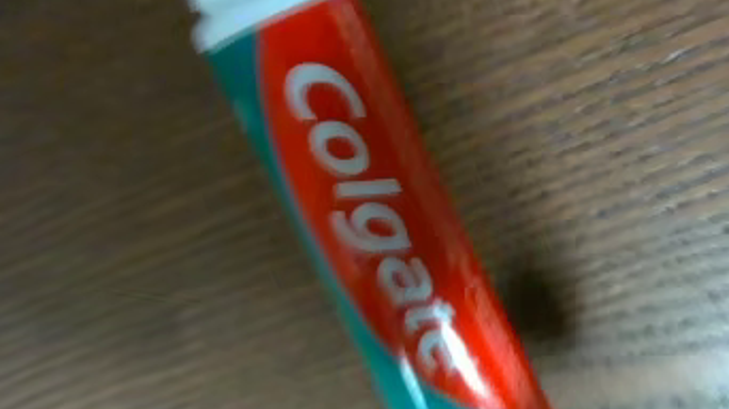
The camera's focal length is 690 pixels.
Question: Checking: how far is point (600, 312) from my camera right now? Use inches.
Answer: About 4.6 inches.

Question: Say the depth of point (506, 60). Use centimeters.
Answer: Maybe 11.1 centimeters.

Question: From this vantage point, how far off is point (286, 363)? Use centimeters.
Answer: Roughly 12.7 centimeters from the viewpoint.

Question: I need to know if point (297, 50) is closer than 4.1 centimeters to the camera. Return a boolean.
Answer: false

